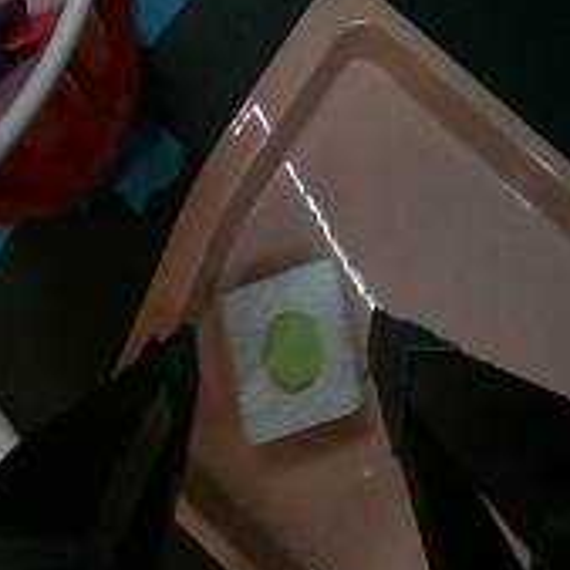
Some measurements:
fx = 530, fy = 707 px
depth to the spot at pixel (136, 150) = 18 centimetres
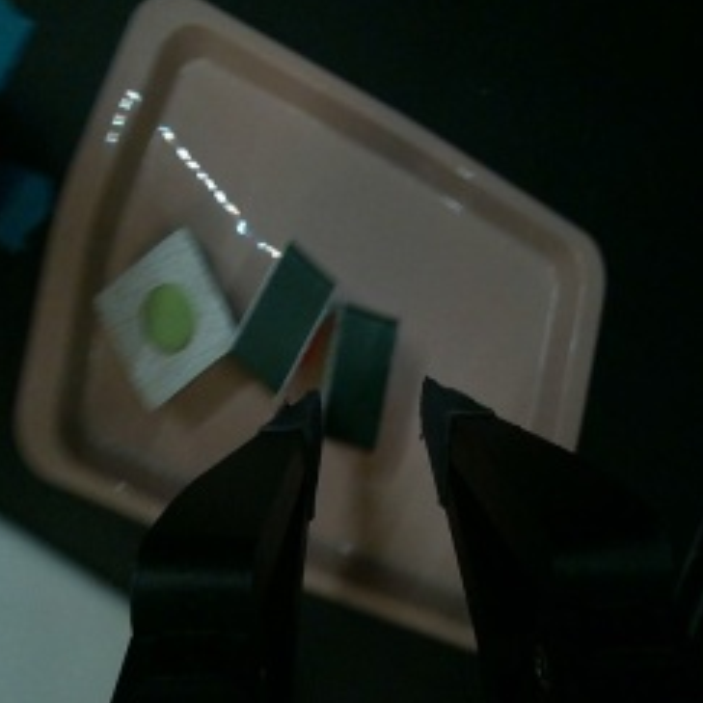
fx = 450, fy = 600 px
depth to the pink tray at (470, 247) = 20 centimetres
